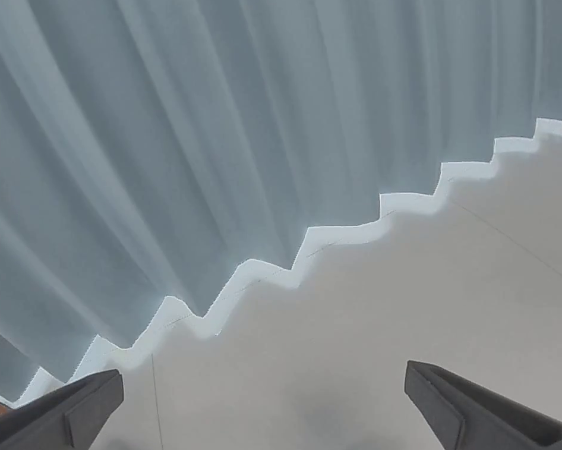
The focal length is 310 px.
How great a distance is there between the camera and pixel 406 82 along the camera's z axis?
0.553 meters

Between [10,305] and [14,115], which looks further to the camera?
[10,305]

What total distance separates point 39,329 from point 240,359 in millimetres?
445

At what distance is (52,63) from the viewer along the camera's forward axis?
322 millimetres

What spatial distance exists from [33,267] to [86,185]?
0.175m

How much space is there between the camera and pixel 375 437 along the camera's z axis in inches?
15.44

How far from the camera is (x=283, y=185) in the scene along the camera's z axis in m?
0.605

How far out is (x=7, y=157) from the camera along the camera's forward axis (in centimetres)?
37.1

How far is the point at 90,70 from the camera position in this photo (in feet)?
1.215

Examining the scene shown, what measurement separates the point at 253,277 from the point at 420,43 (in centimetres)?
62.1

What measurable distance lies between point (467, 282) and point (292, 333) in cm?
35.6

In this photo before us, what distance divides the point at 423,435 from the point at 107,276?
2.028 feet

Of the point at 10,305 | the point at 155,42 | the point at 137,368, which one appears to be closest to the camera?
the point at 155,42

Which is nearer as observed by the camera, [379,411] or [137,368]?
[379,411]

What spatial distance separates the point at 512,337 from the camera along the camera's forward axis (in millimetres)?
432

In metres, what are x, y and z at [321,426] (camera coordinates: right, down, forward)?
(0.066, 0.314, 0.428)

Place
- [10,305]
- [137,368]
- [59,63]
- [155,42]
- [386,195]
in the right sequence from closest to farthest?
[59,63] → [155,42] → [10,305] → [137,368] → [386,195]

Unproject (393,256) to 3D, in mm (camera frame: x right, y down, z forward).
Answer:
(247, 68, 654)

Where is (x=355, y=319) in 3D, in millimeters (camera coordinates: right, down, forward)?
(143, 179, 566)

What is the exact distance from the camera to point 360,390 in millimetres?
457

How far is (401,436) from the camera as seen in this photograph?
1.252 ft

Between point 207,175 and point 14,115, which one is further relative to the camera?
point 207,175

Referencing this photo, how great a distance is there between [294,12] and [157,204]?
392 millimetres
